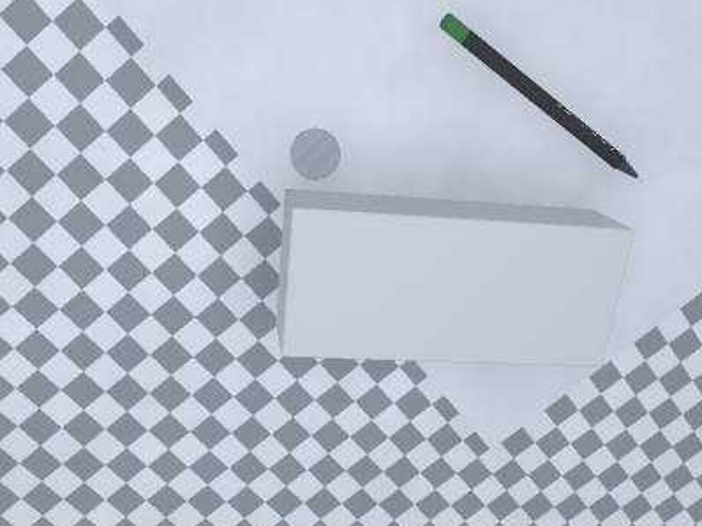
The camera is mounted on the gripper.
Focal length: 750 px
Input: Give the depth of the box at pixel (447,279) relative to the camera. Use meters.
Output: 0.345
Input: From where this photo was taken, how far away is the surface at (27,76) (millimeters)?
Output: 339
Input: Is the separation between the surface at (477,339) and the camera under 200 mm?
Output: No.
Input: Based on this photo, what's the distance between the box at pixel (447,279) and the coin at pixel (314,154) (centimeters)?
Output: 8.7
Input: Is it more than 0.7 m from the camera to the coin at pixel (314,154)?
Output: No.
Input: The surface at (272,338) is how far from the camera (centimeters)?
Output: 39.0
